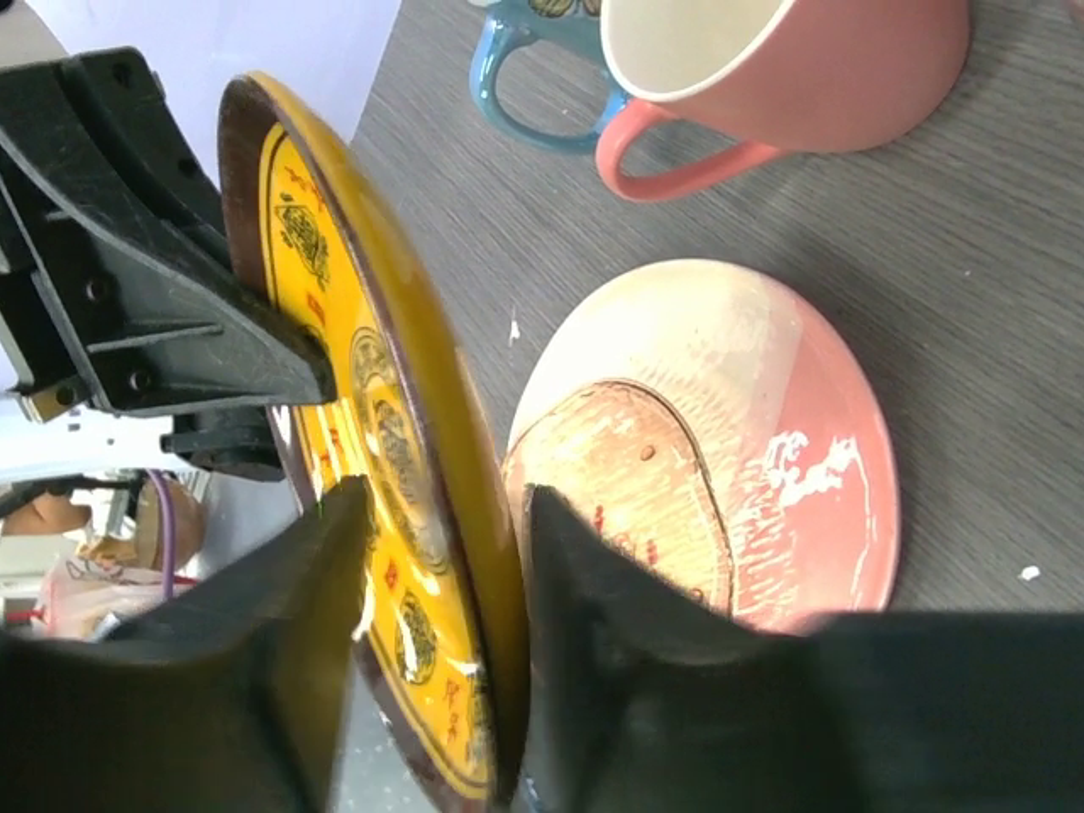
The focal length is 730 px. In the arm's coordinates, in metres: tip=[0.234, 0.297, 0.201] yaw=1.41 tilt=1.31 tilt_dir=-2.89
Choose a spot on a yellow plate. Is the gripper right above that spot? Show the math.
Yellow plate: pixel (320, 253)
Where the gripper would land: (878, 519)
Gap right in the image ~ -0.017 m
Gap up in the image ~ 0.053 m
Image right, in the arm's axes = (cos(yaw), sin(yaw)) = (cos(1.41), sin(1.41)) = (0.160, 0.987)
Image up, in the arm's axes = (-sin(yaw), cos(yaw)) = (-0.987, 0.160)
Move = gap right * image right + gap up * image up = -0.017 * (0.160, 0.987) + 0.053 * (-0.987, 0.160) = (-0.055, -0.008) m
New position = tip + move = (0.234, 0.297) + (-0.055, -0.008) = (0.179, 0.289) m
Length of the move = sqrt((-0.055)**2 + (-0.008)**2) = 0.056 m
Lined up (within 0.02 m)? 0.056 >= 0.02, so no
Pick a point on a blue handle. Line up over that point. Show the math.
Blue handle: pixel (505, 38)
Where the gripper would land: (878, 519)
Gap right in the image ~ -0.078 m
Gap up in the image ~ 0.192 m
Image right, in the arm's axes = (cos(yaw), sin(yaw)) = (cos(1.41), sin(1.41)) = (0.160, 0.987)
Image up, in the arm's axes = (-sin(yaw), cos(yaw)) = (-0.987, 0.160)
Move = gap right * image right + gap up * image up = -0.078 * (0.160, 0.987) + 0.192 * (-0.987, 0.160) = (-0.202, -0.046) m
New position = tip + move = (0.234, 0.297) + (-0.202, -0.046) = (0.032, 0.251) m
Length of the move = sqrt((-0.202)**2 + (-0.046)**2) = 0.207 m
Already lined up (within 0.02 m)? 0.207 >= 0.02, so no
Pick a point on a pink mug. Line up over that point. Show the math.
Pink mug: pixel (805, 75)
Where the gripper would land: (878, 519)
Gap right in the image ~ 0.029 m, ignoring height (the point only appears left of the landing spot because of the viewpoint)
Gap up in the image ~ 0.121 m
Image right, in the arm's axes = (cos(yaw), sin(yaw)) = (cos(1.41), sin(1.41)) = (0.160, 0.987)
Image up, in the arm's axes = (-sin(yaw), cos(yaw)) = (-0.987, 0.160)
Move = gap right * image right + gap up * image up = 0.029 * (0.160, 0.987) + 0.121 * (-0.987, 0.160) = (-0.115, 0.048) m
New position = tip + move = (0.234, 0.297) + (-0.115, 0.048) = (0.119, 0.345) m
Length of the move = sqrt((-0.115)**2 + 0.048**2) = 0.125 m
Already lined up (within 0.02 m)? 0.125 >= 0.02, so no
